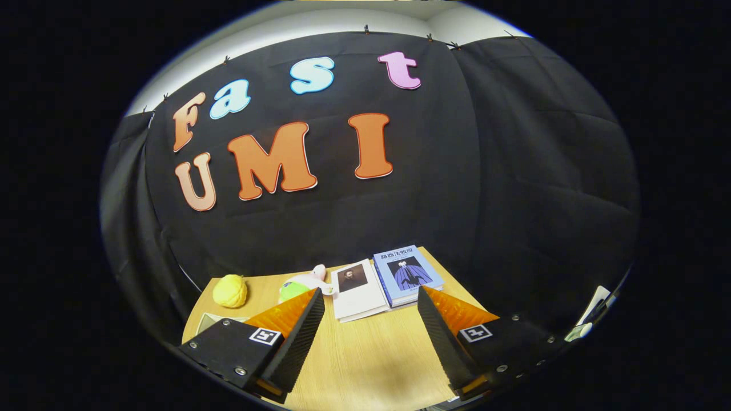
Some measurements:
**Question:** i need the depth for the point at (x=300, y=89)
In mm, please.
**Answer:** About 562 mm.

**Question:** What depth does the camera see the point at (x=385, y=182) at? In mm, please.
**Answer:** About 771 mm.

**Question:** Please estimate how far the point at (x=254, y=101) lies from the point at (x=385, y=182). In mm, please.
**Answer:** About 716 mm.

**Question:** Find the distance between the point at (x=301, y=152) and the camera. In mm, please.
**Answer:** About 656 mm.

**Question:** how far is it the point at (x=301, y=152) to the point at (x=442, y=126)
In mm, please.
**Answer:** About 636 mm.

